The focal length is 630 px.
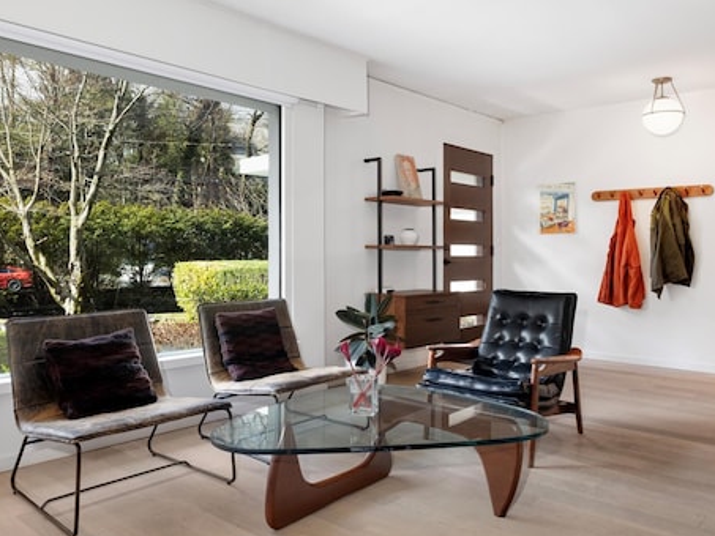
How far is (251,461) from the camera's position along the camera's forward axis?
11.2ft

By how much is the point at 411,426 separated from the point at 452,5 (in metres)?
2.71

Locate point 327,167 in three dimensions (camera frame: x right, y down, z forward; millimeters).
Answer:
(-247, -835, 5201)

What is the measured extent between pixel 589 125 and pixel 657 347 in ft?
7.95

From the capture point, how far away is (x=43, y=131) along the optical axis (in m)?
3.65

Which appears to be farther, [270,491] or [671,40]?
[671,40]

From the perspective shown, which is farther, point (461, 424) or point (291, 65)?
point (291, 65)

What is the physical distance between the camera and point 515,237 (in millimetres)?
7148

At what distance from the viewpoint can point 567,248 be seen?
6.78 meters

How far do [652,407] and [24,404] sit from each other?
3.96m

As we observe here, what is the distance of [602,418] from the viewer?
4144 millimetres

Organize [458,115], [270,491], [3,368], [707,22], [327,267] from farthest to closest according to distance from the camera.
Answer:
[458,115]
[327,267]
[707,22]
[3,368]
[270,491]

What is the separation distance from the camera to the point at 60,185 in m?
3.73

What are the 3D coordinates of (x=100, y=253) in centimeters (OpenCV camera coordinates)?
(-159, -9, 392)

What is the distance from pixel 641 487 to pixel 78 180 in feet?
11.5

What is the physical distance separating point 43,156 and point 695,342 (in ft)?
18.7

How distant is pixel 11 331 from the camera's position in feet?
9.79

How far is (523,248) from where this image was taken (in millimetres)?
7085

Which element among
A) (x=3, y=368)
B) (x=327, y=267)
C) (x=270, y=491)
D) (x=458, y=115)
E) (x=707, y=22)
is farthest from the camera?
(x=458, y=115)

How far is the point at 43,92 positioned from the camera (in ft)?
11.9

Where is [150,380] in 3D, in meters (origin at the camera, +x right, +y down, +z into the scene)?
(-1.08, 0.59, 3.30)

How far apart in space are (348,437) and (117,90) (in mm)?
2743

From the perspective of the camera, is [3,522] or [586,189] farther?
[586,189]
